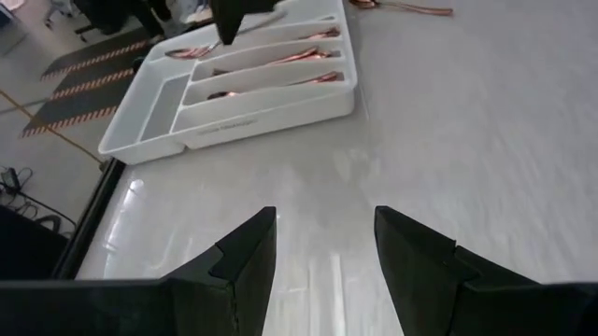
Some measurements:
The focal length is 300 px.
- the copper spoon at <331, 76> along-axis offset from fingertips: 14 inches
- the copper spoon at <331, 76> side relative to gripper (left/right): right
